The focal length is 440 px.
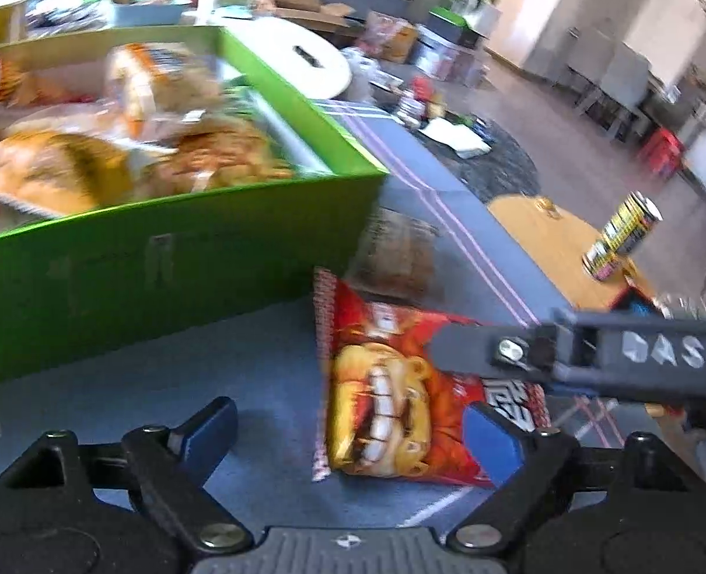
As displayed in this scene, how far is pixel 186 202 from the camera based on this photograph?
11.3 cm

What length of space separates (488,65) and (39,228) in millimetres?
3702

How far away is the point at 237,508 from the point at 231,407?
0.032 meters

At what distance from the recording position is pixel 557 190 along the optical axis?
183.7 centimetres

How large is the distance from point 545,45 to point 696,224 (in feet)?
6.651

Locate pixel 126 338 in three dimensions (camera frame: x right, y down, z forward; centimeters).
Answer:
(-7.9, 1.8, 13.8)

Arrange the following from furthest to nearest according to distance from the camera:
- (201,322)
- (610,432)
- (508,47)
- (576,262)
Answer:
(508,47) > (576,262) > (610,432) > (201,322)

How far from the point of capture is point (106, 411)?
124 millimetres

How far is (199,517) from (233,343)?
0.328 ft

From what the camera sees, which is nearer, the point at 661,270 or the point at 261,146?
the point at 261,146

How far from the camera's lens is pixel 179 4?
1.965ft

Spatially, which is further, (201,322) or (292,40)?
(292,40)

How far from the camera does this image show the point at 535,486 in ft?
0.234

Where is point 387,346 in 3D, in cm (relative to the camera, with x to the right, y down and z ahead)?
(1.2, 2.1, 15.1)

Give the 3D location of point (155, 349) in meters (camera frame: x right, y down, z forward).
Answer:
(-0.072, 0.022, 0.146)

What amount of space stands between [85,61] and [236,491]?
0.820 ft

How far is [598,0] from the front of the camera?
2.947 m

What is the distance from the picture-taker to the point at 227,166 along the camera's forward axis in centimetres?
15.2

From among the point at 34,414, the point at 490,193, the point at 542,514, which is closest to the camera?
the point at 542,514

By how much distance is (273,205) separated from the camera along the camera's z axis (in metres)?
0.134

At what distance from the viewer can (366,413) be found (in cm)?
13.1

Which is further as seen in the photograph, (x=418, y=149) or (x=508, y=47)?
(x=508, y=47)

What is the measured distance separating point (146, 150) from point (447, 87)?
7.886 feet
